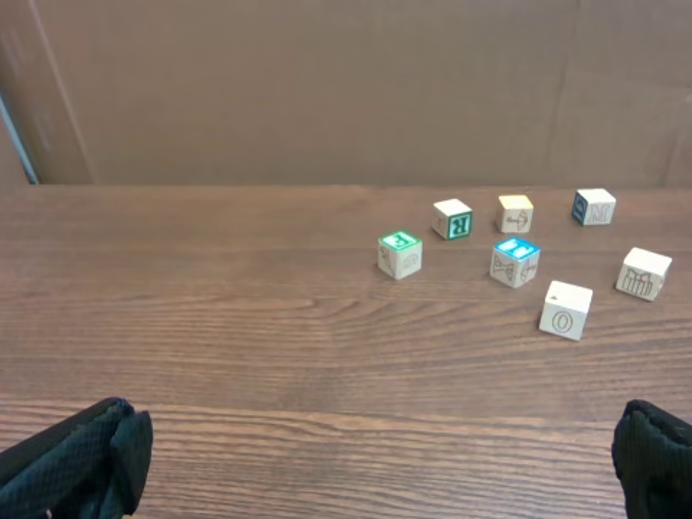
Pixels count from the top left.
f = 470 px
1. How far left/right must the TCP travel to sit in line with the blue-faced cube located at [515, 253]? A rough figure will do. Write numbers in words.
right by one hundred twenty-eight millimetres
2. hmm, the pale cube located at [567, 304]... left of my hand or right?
right
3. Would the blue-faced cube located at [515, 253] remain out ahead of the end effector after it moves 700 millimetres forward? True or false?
false
